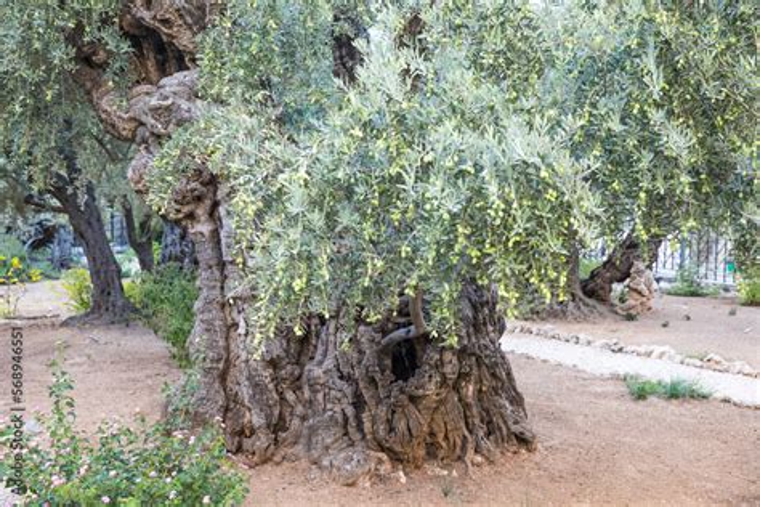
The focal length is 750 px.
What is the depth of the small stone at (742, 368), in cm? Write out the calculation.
Endpoints: (729, 365), (758, 372)
True size ≈ 34.7 cm
Apparent size = √((758 − 729)² + (372 − 365)²) = 30 px
Depth = focal length × true size / apparent size = 750 × 34.7 / 30 = 867.5 cm
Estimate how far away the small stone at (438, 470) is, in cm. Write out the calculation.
Endpoints: (426, 469), (449, 472)
True size ≈ 15.6 cm
Apparent size = √((449 − 426)² + (472 − 469)²) = 23 px
Depth = focal length × true size / apparent size = 750 × 15.6 / 23 = 508.7 cm
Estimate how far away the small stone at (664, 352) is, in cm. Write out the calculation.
Endpoints: (651, 353), (675, 353)
True size ≈ 31.0 cm
Apparent size = 675 − 651 = 24 px
Depth = focal length × true size / apparent size = 750 × 31.0 / 24 = 968.8 cm
